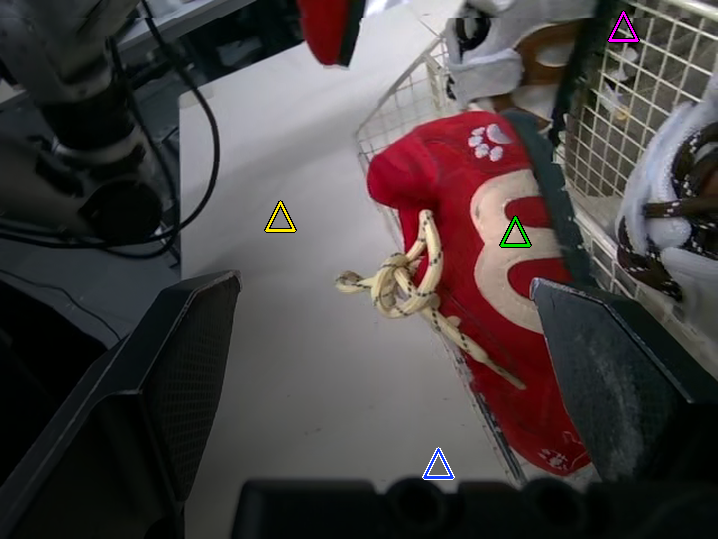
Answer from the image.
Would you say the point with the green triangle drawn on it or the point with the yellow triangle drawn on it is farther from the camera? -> point with the yellow triangle drawn on it
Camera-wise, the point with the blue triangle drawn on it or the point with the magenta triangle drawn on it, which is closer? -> point with the magenta triangle drawn on it
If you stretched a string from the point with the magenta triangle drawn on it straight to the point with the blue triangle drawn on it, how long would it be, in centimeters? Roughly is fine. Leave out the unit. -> 25
